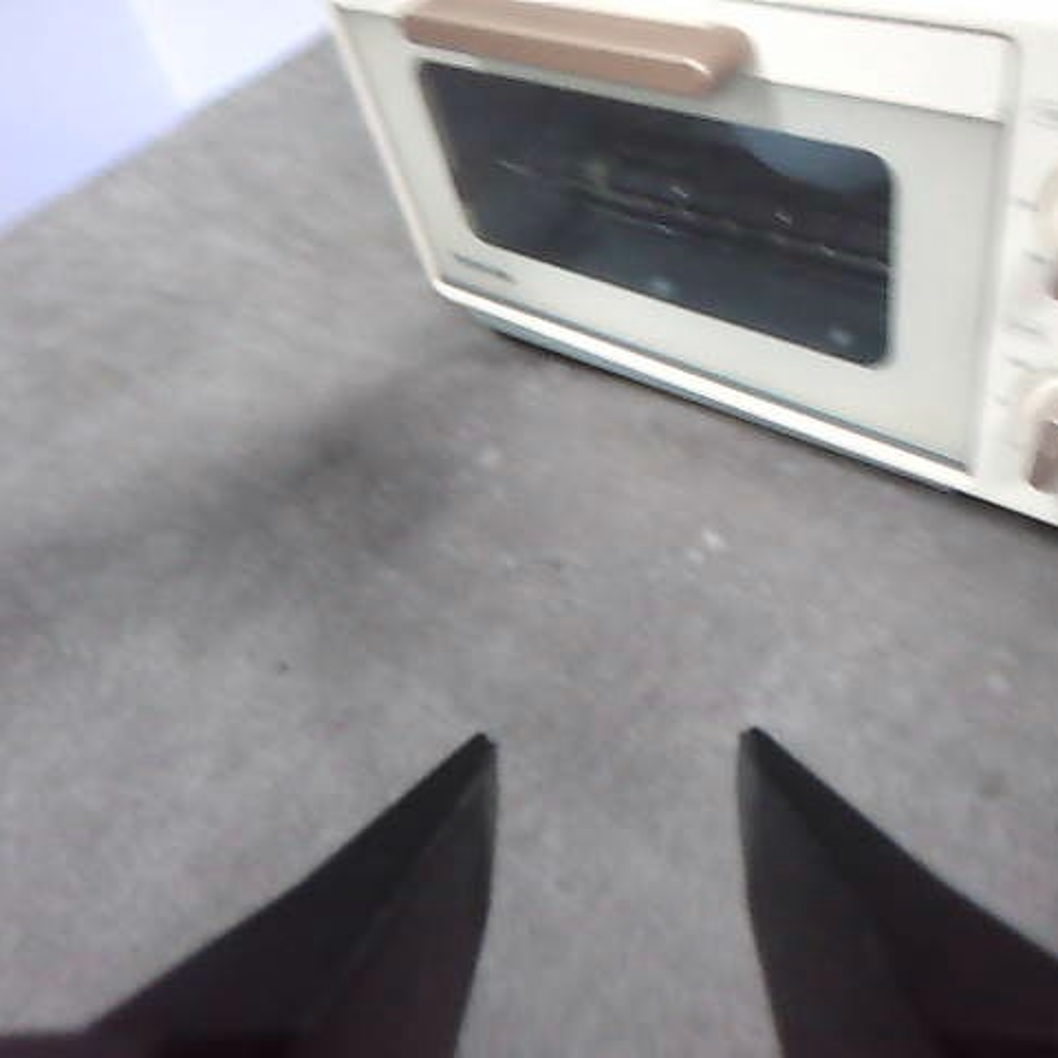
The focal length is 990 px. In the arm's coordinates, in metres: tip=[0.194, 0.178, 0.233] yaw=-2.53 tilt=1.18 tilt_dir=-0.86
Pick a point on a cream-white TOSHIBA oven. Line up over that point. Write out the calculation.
Cream-white TOSHIBA oven: at (814, 219)
Where the gripper would land: below the picture
Gap right in the picture ≈ 0.054 m
Gap up in the picture ≈ 0.258 m
Picture right, in the arm's axes = (cos(yaw), sin(yaw)) = (cos(-2.53), sin(-2.53)) = (-0.819, -0.574)
Picture up, in the arm's axes = (-sin(yaw), cos(yaw)) = (0.574, -0.819)
Move = gap right × picture right + gap up × picture up = 0.054 × (-0.819, -0.574) + 0.258 × (0.574, -0.819) = (0.104, -0.242) m
Target = tip + move = (0.194, 0.178) + (0.104, -0.242) = (0.298, -0.064) m
Distance to move = √(0.104² + (-0.242)²) = 0.263 m
Lined up before moving (within 0.02 m)? 0.263 ≥ 0.02, so no
